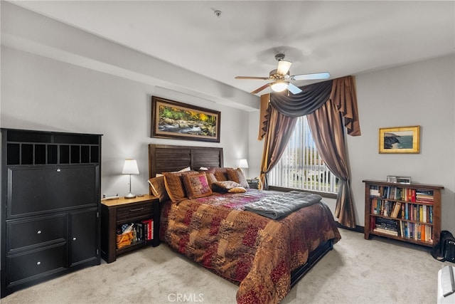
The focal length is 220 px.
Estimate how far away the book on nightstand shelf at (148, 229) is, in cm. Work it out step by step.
Edge pixels: (147, 219), (149, 240)
Physical span: about 31.3 cm
Span in pixels = sqrt((149 - 147)^2 + (240 - 219)^2) = 21 px
Distance from the camera = focal length * physical span / span in pixels = 220 * 31.3 / 21 = 327.9 cm
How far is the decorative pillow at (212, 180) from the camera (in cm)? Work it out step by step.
Edge pixels: (208, 171), (210, 187)
Physical span: about 28.2 cm
Span in pixels = sqrt((210 - 208)^2 + (187 - 171)^2) = 16 px
Distance from the camera = focal length * physical span / span in pixels = 220 * 28.2 / 16 = 387.8 cm
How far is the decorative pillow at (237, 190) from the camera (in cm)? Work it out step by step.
Edge pixels: (227, 190), (246, 190)
Physical span: about 31.7 cm
Span in pixels = 246 - 227 = 19 px
Distance from the camera = focal length * physical span / span in pixels = 220 * 31.7 / 19 = 367.1 cm
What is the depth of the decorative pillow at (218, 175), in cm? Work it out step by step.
Edge pixels: (208, 171), (226, 171)
Physical span: about 34.3 cm
Span in pixels = 226 - 208 = 18 px
Distance from the camera = focal length * physical span / span in pixels = 220 * 34.3 / 18 = 419.2 cm
